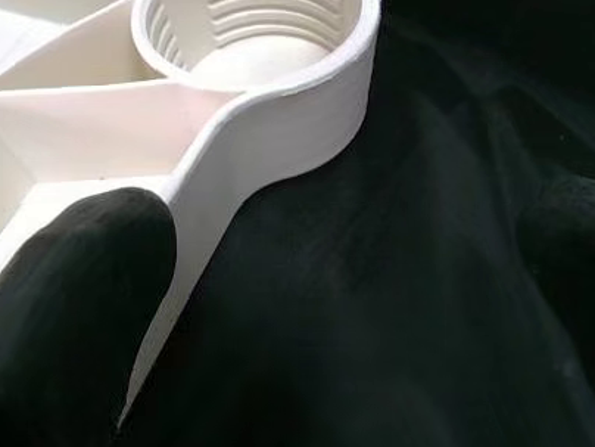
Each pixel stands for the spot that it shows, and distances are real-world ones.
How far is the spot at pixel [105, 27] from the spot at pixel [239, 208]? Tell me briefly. Approximately 6.3 cm.
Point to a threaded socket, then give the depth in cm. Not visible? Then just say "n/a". [255, 19], 17.6 cm
